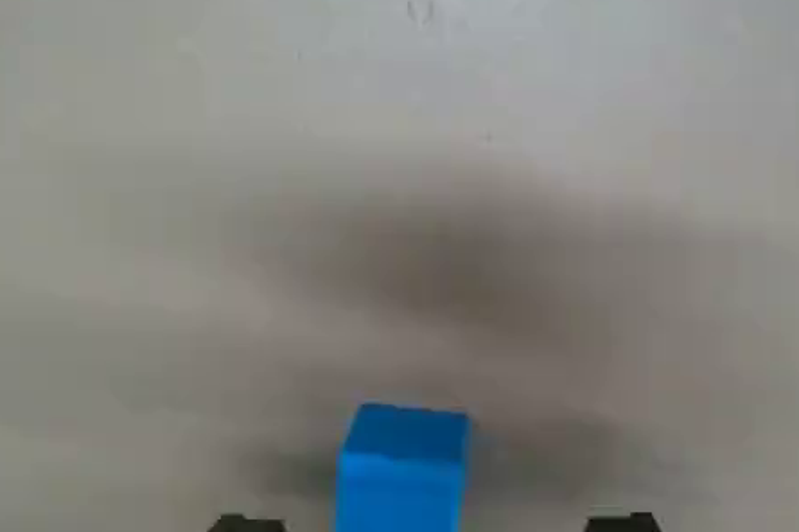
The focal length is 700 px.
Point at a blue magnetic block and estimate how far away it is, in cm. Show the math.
Pixel: (403, 482)
Endpoints: (336, 480), (463, 494)
Apparent size = sqrt((463 - 336)^2 + (494 - 480)^2) = 128 px
Actual size: about 3.4 cm
Depth = focal length * actual size / apparent size = 700 * 3.4 / 128 = 18.6 cm
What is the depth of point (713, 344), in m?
0.21
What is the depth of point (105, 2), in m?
0.19
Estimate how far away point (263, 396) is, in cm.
21.7
